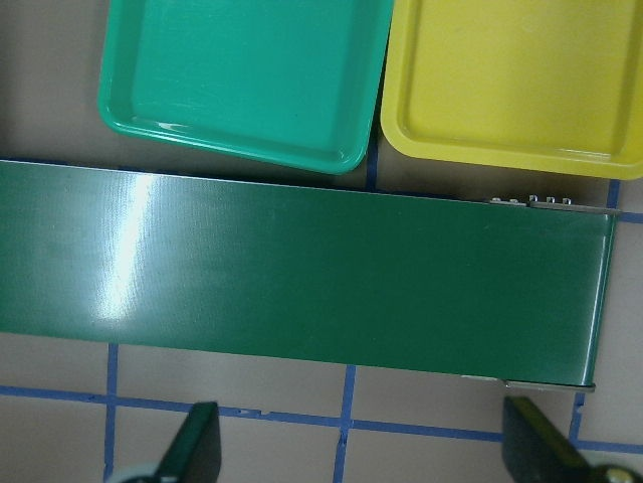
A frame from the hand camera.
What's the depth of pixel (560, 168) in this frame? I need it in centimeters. It's 42.3 cm away.
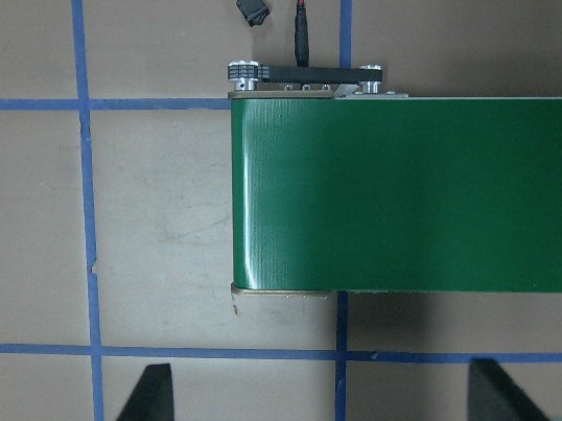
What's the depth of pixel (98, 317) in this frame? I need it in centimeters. It's 47.4 cm away.
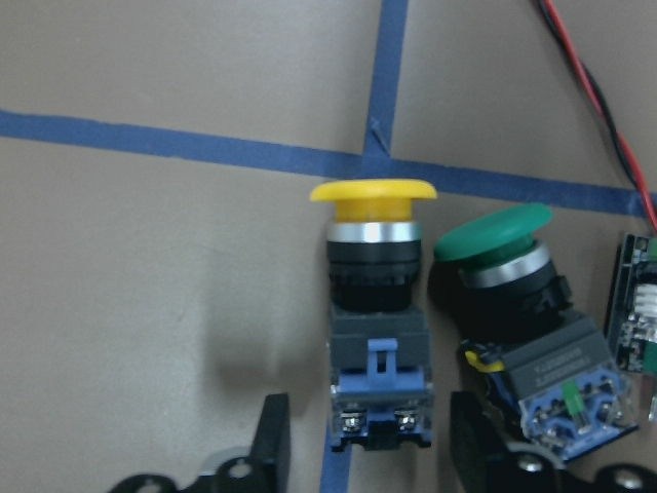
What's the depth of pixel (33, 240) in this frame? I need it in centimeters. It's 16.6 cm away.
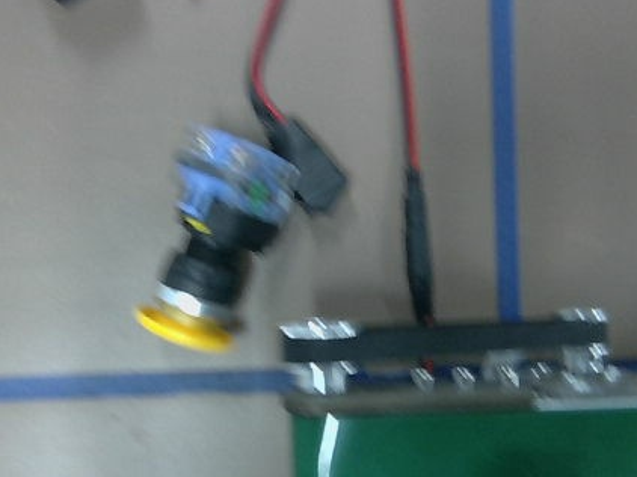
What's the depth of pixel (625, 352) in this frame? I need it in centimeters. It's 29.6 cm away.
